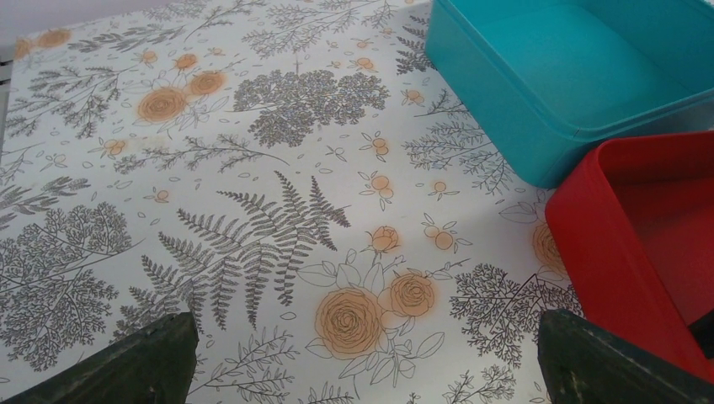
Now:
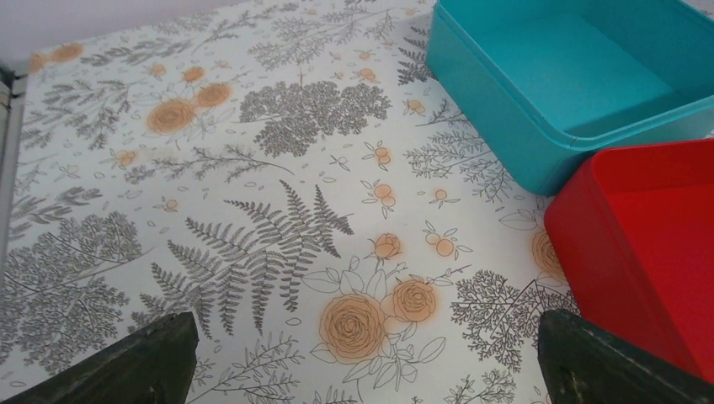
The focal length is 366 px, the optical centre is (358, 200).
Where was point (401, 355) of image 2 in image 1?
[398, 350]
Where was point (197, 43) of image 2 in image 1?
[190, 29]
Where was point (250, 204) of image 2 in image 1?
[244, 196]
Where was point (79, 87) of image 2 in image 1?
[67, 74]
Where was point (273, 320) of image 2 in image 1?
[267, 314]
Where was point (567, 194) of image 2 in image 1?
[569, 186]
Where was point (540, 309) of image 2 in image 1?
[540, 303]
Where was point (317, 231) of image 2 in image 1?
[313, 224]
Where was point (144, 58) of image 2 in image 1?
[134, 45]
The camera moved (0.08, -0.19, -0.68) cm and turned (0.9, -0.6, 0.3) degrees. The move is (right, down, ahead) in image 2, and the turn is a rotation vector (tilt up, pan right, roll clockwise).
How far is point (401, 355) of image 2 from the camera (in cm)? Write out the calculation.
In image 1: (398, 350)
Lens distortion: small
With the camera's turn undone = (398, 350) rotated by (-0.9, 0.6, -0.3) degrees = (403, 357)
Parallax in x = 403 - 401 = 2 px, too small to triangulate
Estimated depth ≈ 21.0 cm
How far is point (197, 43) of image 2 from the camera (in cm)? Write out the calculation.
In image 1: (190, 29)
Lens distortion: small
With the camera's turn undone = (190, 29) rotated by (-0.9, 0.6, -0.3) degrees = (195, 38)
Parallax in y = 38 - 43 = -5 px, too small to triangulate
Estimated depth ≈ 36.8 cm
